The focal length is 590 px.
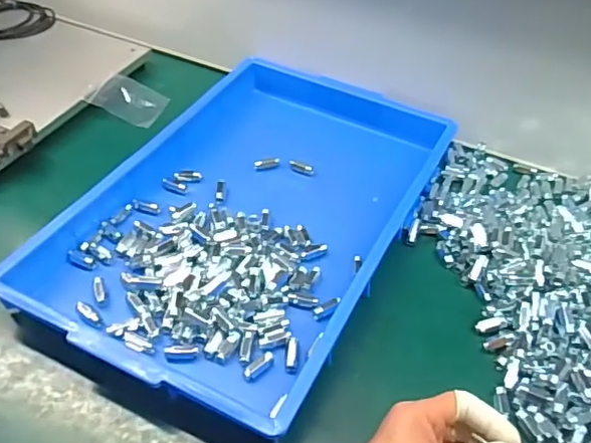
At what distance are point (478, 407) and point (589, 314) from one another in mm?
161

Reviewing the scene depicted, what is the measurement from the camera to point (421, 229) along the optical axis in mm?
610

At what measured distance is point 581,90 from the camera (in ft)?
2.172

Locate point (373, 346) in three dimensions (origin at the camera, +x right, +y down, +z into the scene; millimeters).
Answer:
(71, 111, 528)

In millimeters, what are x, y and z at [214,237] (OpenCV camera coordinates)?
(-77, 15, 583)

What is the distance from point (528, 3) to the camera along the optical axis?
2.177ft

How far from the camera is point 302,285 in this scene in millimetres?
561

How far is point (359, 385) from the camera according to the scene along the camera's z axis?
1.652 ft

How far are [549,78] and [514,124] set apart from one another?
67 mm

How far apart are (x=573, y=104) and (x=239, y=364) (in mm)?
485

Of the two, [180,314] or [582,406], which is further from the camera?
[180,314]

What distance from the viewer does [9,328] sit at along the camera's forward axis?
54.5 centimetres

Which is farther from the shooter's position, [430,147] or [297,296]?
[430,147]

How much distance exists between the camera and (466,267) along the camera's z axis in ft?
1.876

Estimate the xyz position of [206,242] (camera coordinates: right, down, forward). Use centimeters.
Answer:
(-8.4, 2.0, 58.0)

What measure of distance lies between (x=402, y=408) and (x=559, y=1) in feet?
1.650

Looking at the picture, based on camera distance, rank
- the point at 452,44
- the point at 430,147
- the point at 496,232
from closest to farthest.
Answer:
the point at 496,232, the point at 430,147, the point at 452,44

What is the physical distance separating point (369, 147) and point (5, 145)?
393 mm

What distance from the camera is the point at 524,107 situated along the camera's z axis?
2.280ft

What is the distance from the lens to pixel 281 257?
574 millimetres

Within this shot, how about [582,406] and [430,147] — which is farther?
[430,147]

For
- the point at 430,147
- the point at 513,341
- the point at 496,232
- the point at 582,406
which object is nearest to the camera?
the point at 582,406

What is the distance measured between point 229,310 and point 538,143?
42.7cm
